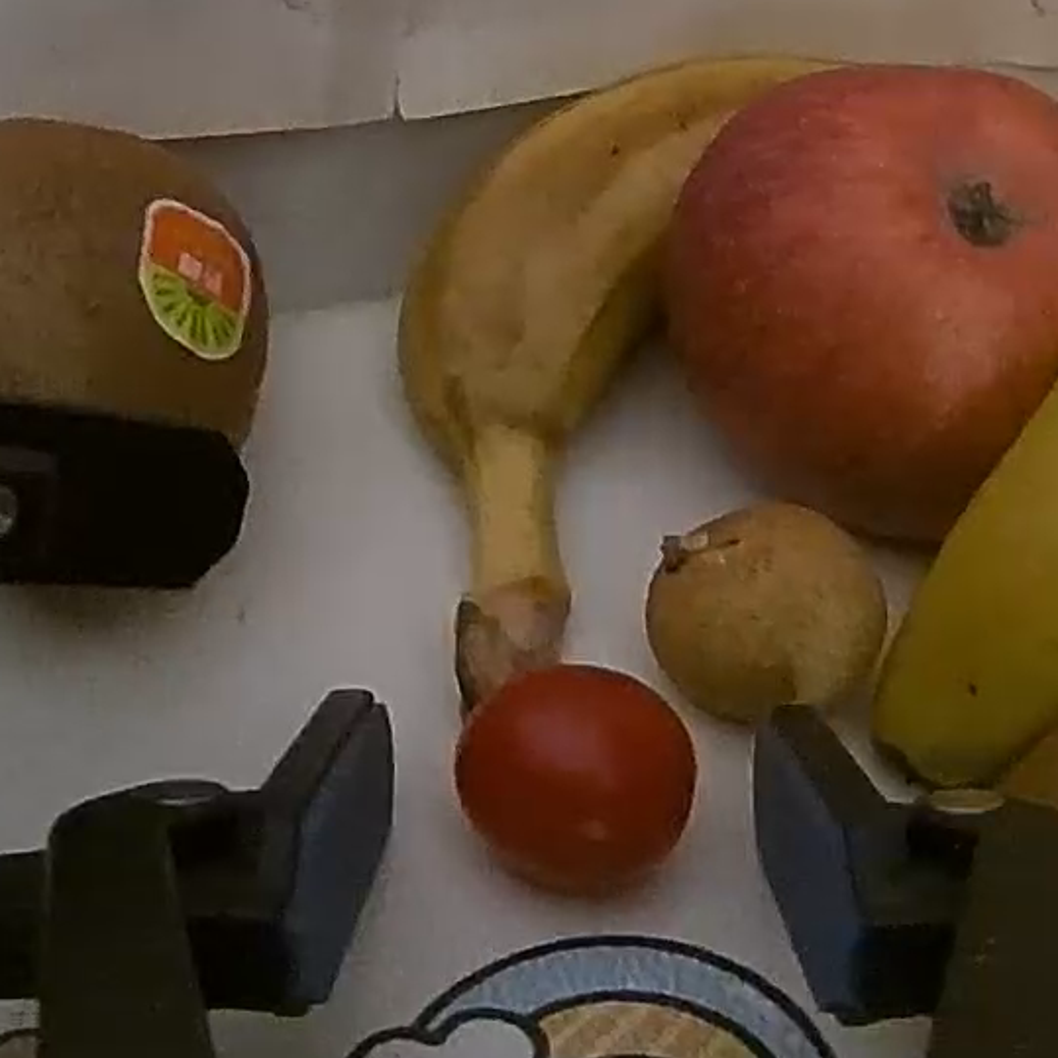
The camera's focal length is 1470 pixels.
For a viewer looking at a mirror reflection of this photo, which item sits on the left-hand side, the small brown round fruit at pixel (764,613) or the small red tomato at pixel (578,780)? the small brown round fruit
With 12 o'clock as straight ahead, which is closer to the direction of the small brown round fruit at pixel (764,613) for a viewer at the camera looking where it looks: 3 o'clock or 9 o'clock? 3 o'clock
